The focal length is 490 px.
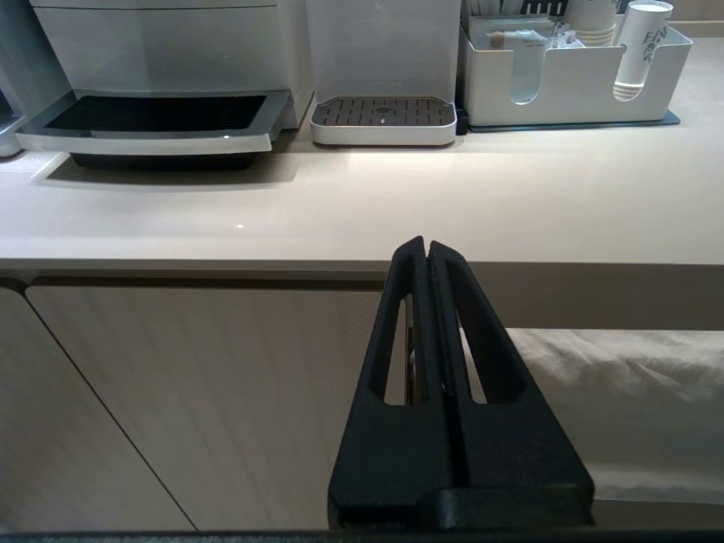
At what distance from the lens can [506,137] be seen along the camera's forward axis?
63.6 cm

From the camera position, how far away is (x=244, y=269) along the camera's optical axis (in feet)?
1.56

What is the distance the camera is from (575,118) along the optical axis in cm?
64.5

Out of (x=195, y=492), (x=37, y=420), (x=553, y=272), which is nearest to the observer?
(x=553, y=272)

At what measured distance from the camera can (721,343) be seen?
73.5 centimetres

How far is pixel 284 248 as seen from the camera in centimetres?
48.2

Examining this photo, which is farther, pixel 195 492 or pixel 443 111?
pixel 195 492

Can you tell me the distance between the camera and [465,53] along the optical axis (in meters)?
0.62

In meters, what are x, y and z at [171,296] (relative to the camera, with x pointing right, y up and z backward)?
(-0.193, -0.026, -0.505)

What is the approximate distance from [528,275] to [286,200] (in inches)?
10.66

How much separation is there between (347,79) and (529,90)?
0.24 metres

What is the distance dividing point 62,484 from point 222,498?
0.28 m

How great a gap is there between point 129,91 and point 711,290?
0.71 metres

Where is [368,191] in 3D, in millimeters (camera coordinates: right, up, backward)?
(8, 90, -552)

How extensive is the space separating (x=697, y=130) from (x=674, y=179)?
146 millimetres

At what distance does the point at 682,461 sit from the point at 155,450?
837mm

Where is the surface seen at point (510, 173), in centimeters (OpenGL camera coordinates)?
(17.5, 11.6, -56.9)

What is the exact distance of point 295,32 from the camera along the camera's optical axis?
604 mm

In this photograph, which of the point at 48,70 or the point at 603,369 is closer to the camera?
the point at 48,70

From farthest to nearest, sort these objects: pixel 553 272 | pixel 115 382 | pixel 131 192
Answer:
pixel 115 382 → pixel 131 192 → pixel 553 272

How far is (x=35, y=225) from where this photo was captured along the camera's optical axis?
1.759 feet

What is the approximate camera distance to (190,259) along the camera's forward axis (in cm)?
47.7
